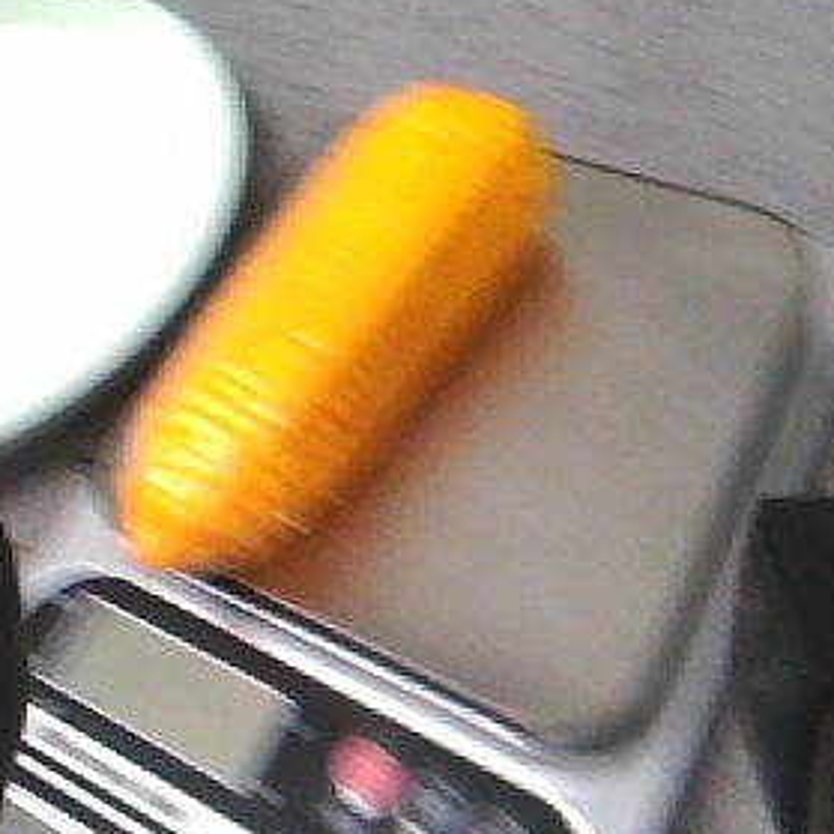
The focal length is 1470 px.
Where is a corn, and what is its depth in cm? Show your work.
Position in the image: (408, 234)
Endpoints: (152, 564), (509, 104)
Span in the image = √((509 − 152)² + (564 − 104)²) = 582 px
Physical span ≈ 12.9 cm
Depth = focal length × physical span / span in the image = 1470 × 12.9 / 582 = 32.6 cm
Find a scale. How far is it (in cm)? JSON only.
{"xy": [402, 745], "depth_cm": 30.1}
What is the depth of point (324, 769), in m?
0.301
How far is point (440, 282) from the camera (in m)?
0.323
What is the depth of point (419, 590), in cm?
30.9
